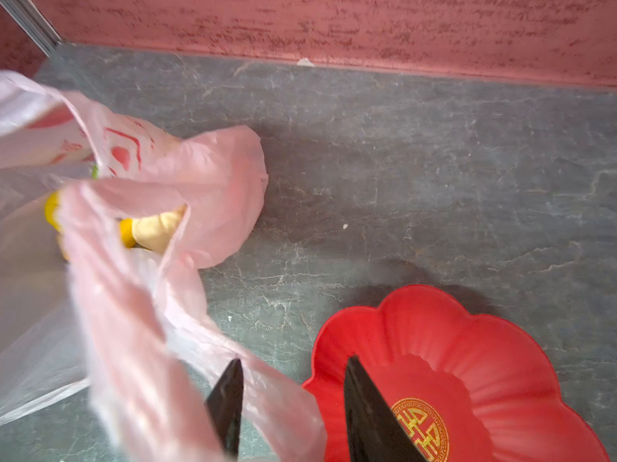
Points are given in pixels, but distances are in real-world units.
Distance between the spot at pixel x=59, y=360 and the spot at pixel x=361, y=376 please
39.6 cm
camera to the spot at pixel x=474, y=393 distance pls
28.8 cm
Of the spot at pixel x=600, y=453 and the spot at pixel x=485, y=417, which has the smaller depth?
the spot at pixel x=600, y=453
How far does the camera sit from the spot at pixel x=604, y=443?
27.8 cm
For the log: distance between the spot at pixel x=594, y=117 and the spot at pixel x=600, y=453?
41.1 cm
